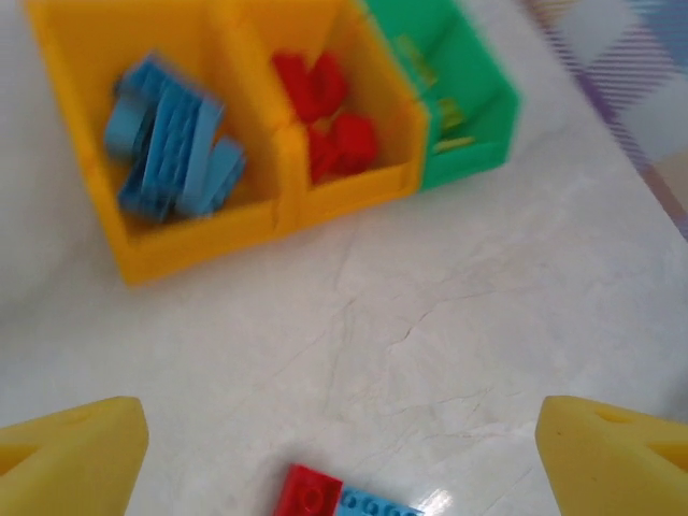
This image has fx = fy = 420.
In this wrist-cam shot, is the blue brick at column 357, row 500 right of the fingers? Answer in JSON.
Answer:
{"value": true}
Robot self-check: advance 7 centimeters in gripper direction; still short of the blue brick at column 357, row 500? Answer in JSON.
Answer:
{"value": true}
